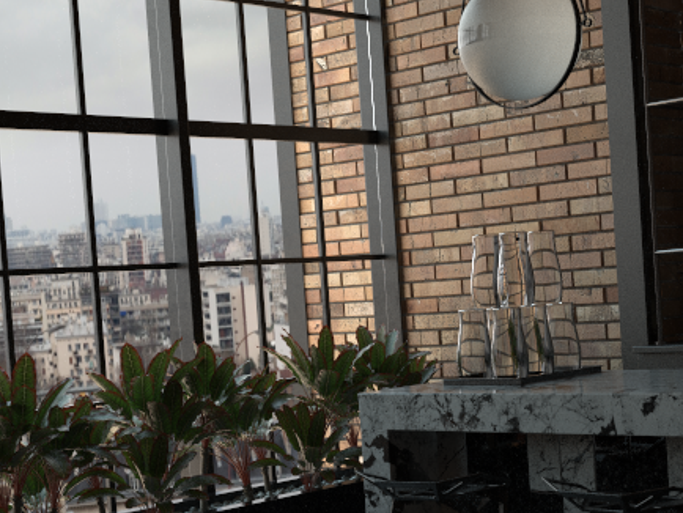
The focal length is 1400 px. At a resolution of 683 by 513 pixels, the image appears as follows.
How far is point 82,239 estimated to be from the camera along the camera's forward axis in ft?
16.9

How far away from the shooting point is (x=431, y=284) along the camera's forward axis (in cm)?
620

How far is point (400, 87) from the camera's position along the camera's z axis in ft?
20.7

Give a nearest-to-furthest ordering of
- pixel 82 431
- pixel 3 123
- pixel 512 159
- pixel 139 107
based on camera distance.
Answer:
pixel 82 431, pixel 3 123, pixel 139 107, pixel 512 159

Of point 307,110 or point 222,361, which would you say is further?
point 307,110

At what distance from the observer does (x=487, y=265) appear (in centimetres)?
396

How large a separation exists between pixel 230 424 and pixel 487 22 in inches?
76.0

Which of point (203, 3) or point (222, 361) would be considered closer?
point (222, 361)

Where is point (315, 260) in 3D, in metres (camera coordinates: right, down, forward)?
(-0.11, 0.02, 6.01)

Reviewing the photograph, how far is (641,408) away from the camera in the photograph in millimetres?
3255

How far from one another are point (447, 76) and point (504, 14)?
2366mm

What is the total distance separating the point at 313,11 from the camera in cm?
611

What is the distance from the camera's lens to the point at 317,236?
6046 mm

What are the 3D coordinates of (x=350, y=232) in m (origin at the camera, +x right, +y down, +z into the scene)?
(0.04, -0.11, 6.20)

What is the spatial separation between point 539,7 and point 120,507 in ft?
8.31

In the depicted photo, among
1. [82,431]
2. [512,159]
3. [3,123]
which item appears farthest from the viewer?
[512,159]

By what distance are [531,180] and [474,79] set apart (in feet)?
6.51

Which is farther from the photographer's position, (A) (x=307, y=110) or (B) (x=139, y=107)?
(A) (x=307, y=110)

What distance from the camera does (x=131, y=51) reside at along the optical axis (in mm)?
5377

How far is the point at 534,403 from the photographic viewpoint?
3464 millimetres

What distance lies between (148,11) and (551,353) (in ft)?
7.74

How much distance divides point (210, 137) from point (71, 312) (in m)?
0.98

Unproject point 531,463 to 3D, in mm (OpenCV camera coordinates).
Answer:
(509, 556, 3726)
